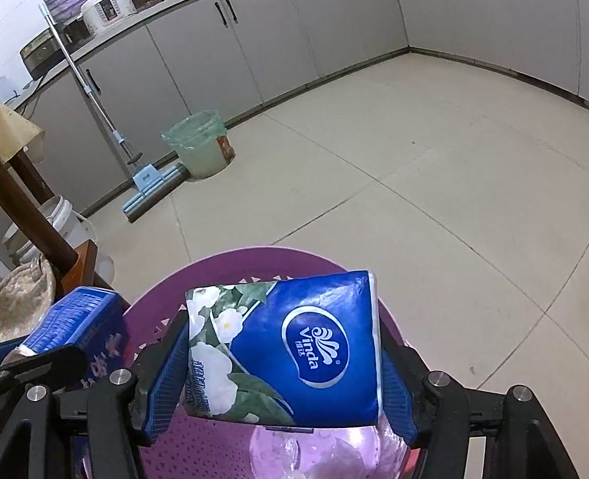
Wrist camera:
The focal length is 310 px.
Along the camera's viewing axis, the spot at pixel (386, 250) is 72.0 centimeters out.
Between the spot at pixel (297, 400) and the spot at pixel (218, 295), the more distant from the lens is the spot at pixel (218, 295).
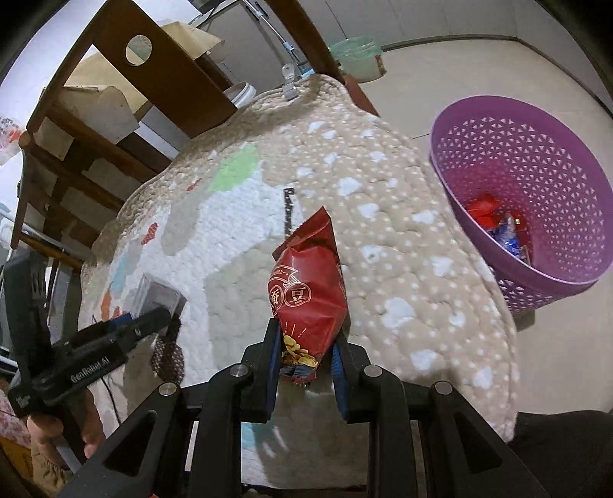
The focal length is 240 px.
Along the camera's viewing axis, the spot at pixel (292, 192) is 18.8 centimeters out.
Between the spot at pixel (412, 236) and the spot at pixel (483, 222), the more distant from the lens is the spot at pixel (483, 222).
